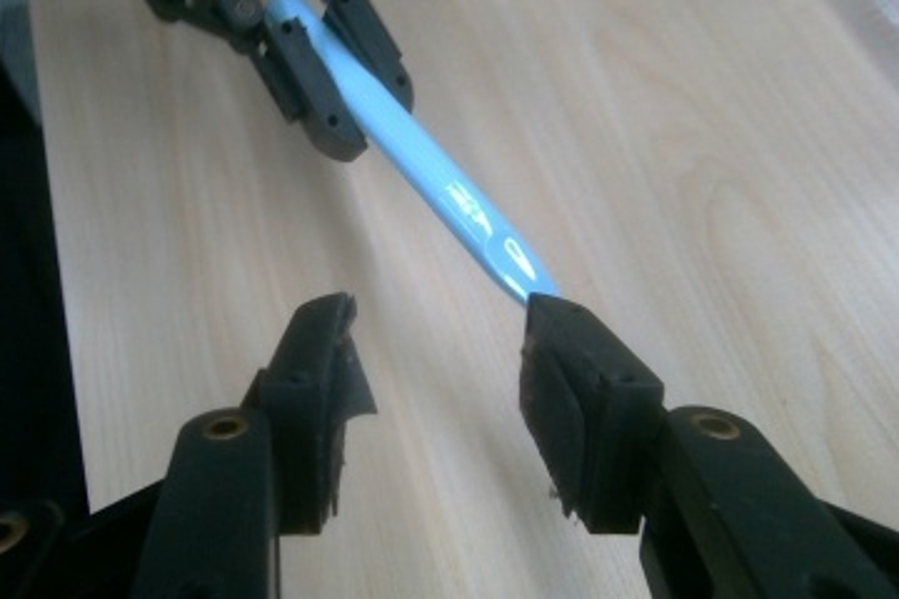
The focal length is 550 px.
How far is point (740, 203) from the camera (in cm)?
21.8
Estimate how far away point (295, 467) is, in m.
0.073
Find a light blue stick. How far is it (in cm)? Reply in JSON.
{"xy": [438, 180], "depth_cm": 13.8}
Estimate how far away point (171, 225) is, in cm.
21.0
